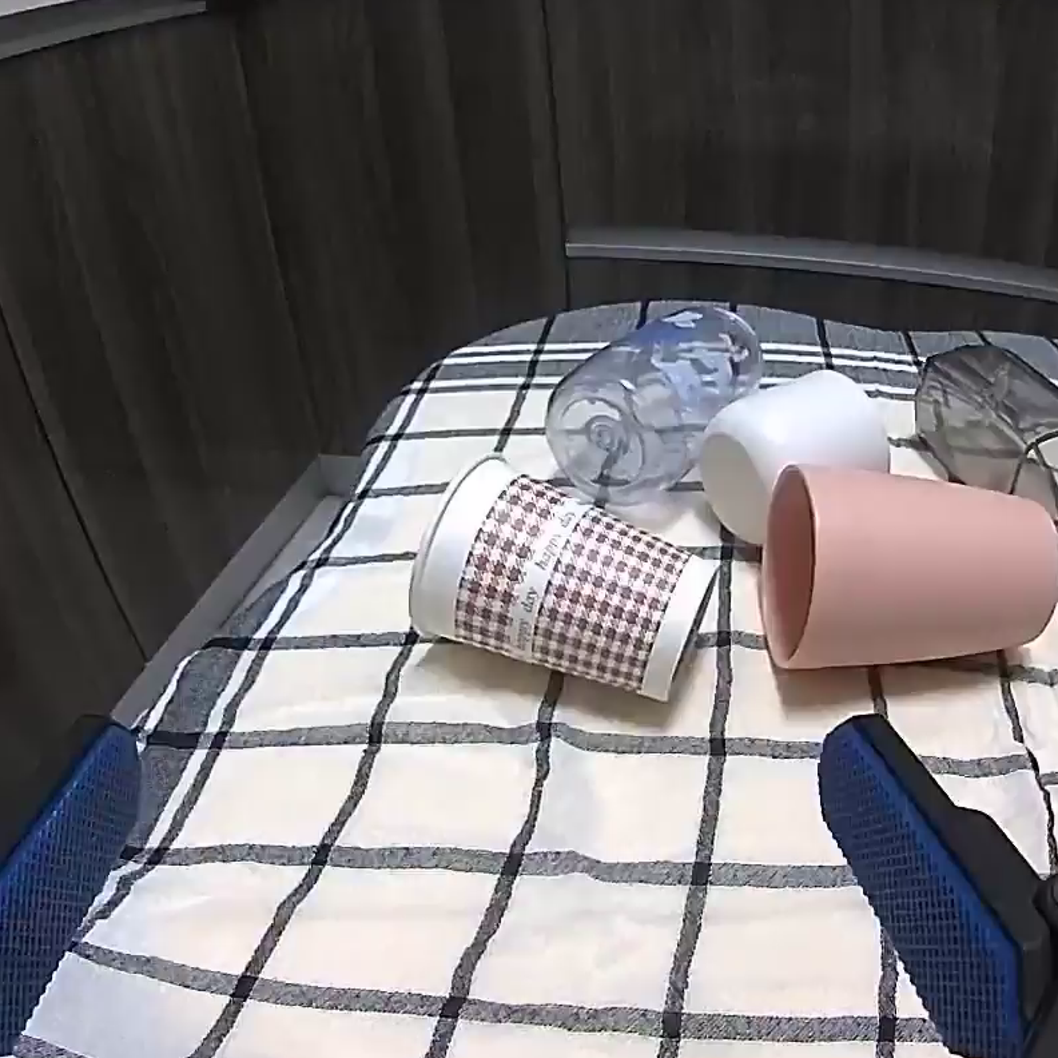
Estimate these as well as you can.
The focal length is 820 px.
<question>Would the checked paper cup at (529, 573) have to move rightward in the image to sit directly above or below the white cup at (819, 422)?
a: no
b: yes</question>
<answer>b</answer>
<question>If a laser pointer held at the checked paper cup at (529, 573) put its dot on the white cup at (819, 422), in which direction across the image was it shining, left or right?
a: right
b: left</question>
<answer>a</answer>
